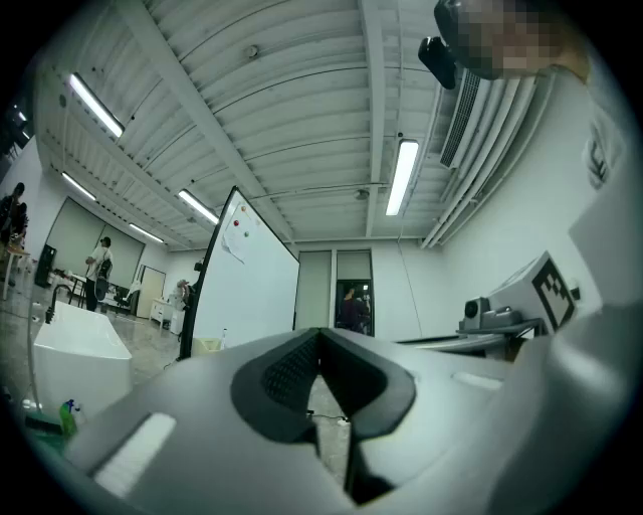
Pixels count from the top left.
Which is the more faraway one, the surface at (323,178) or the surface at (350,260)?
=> the surface at (350,260)
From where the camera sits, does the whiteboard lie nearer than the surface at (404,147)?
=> yep
